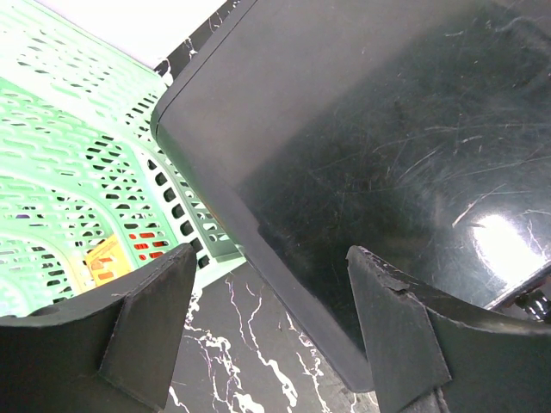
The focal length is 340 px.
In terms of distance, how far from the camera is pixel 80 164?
335 millimetres

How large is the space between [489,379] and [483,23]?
0.469 ft

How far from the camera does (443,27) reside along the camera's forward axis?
14.3 cm

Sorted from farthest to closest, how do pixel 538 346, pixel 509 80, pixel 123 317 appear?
pixel 509 80 → pixel 123 317 → pixel 538 346

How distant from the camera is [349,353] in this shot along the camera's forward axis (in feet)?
0.521

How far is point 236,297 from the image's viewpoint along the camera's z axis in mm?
379

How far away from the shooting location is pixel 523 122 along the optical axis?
5.24 inches

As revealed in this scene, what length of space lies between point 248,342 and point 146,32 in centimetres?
36.3

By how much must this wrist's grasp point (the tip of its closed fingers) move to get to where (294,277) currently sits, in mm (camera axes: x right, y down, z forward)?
(11, 15, 21)

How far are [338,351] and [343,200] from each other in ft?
0.241

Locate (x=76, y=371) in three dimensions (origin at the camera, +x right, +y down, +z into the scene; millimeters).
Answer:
(-38, 30, 62)

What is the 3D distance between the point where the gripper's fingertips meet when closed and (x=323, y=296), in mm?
36

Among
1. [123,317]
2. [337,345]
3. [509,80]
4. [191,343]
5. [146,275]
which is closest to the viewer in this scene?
[123,317]

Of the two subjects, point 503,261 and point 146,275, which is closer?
point 146,275

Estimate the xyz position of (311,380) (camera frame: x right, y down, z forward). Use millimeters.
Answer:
(36, 179, 349)

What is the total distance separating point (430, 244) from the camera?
0.145 m

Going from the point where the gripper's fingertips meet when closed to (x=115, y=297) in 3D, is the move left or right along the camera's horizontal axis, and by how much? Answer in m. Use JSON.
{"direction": "left", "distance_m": 0.039}

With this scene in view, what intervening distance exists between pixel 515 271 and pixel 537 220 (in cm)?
2.2

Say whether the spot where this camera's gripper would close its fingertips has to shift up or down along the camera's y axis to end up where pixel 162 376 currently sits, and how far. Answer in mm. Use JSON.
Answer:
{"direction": "down", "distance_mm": 35}

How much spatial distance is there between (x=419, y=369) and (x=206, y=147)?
0.147 m

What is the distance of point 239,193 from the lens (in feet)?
0.586

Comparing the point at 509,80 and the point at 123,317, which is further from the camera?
the point at 509,80

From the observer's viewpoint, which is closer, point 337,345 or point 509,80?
point 509,80

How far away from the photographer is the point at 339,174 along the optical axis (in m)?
0.158

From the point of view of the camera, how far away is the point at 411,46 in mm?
148

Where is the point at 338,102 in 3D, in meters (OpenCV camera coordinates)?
(0.029, -0.051, 0.158)

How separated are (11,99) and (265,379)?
375 mm
